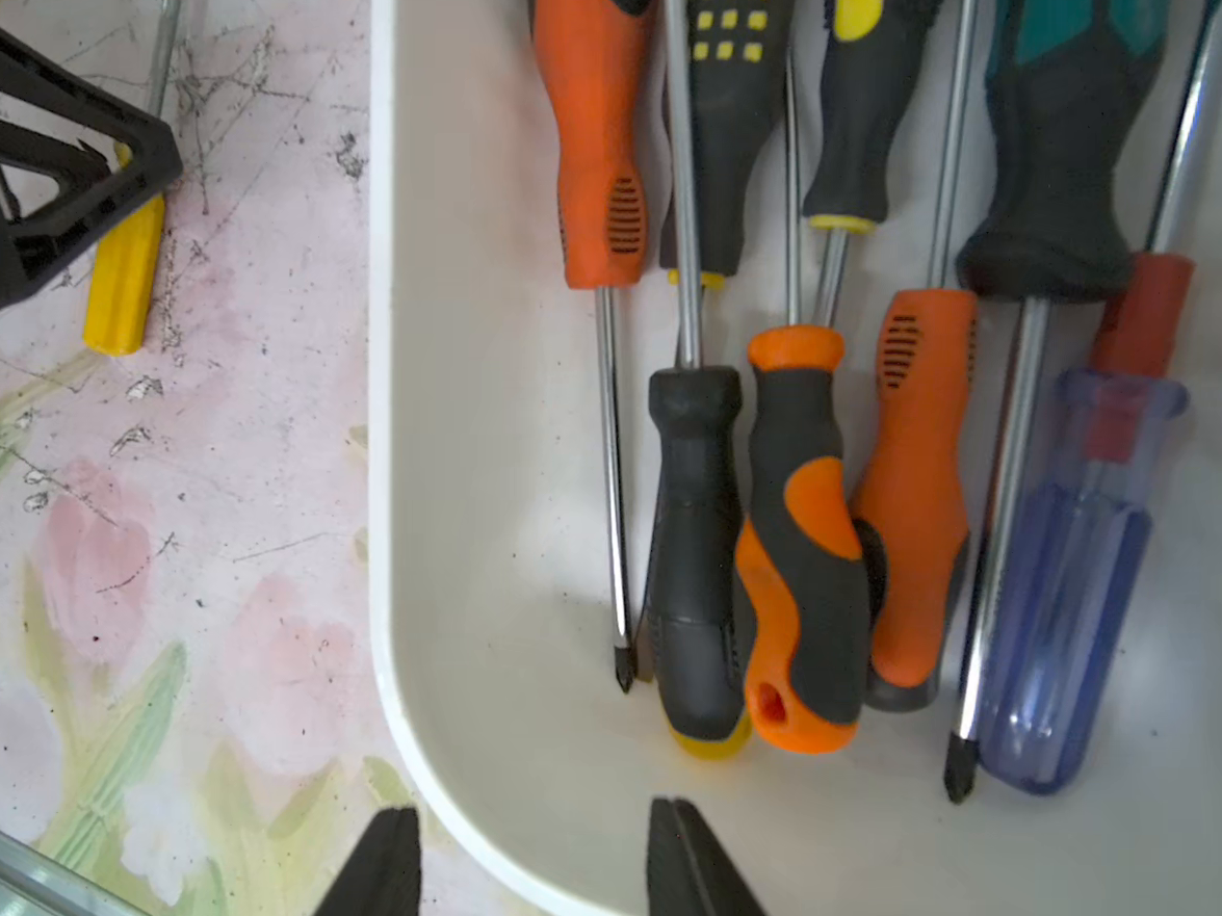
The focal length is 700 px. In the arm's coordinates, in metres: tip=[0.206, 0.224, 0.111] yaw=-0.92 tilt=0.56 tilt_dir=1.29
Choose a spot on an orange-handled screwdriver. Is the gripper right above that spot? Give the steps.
Orange-handled screwdriver: at (590, 50)
Where the gripper would land: (643, 661)
Error right in the picture ~ -0.011 m
Error up in the picture ~ 0.131 m
Picture right, in the arm's axes = (cos(yaw), sin(yaw)) = (cos(-0.92), sin(-0.92)) = (0.606, -0.796)
Picture up, in the arm's axes = (-sin(yaw), cos(yaw)) = (0.796, 0.606)
Move = error right * picture right + error up * picture up = -0.011 * (0.606, -0.796) + 0.131 * (0.796, 0.606) = (0.098, 0.088) m
Target = tip + move = (0.206, 0.224) + (0.098, 0.088) = (0.304, 0.312) m
Distance to move = sqrt(0.098**2 + 0.088**2) = 0.132 m
Lined up (within 0.02 m)? 0.132 >= 0.02, so no
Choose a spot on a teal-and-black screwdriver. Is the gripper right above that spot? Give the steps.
Teal-and-black screwdriver: at (1073, 50)
Where the gripper would land: (643, 661)
Error right in the picture ~ 0.078 m
Error up in the picture ~ 0.116 m
Picture right, in the arm's axes = (cos(yaw), sin(yaw)) = (cos(-0.92), sin(-0.92)) = (0.606, -0.796)
Picture up, in the arm's axes = (-sin(yaw), cos(yaw)) = (0.796, 0.606)
Move = error right * picture right + error up * picture up = 0.078 * (0.606, -0.796) + 0.116 * (0.796, 0.606) = (0.140, 0.008) m
Target = tip + move = (0.206, 0.224) + (0.140, 0.008) = (0.346, 0.232) m
Distance to move = sqrt(0.140**2 + 0.008**2) = 0.140 m
Lined up (within 0.02 m)? 0.140 >= 0.02, so no
